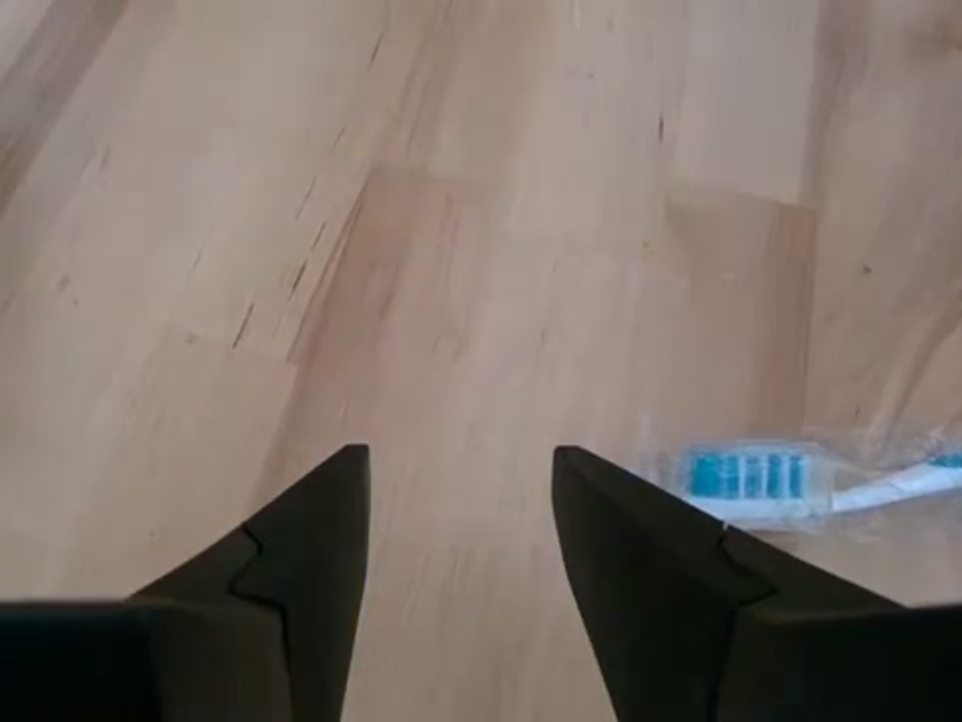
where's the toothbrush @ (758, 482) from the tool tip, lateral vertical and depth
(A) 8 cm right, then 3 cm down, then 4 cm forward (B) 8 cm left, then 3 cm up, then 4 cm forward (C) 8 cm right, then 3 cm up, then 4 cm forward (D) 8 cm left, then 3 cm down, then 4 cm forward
(A) 8 cm right, then 3 cm down, then 4 cm forward
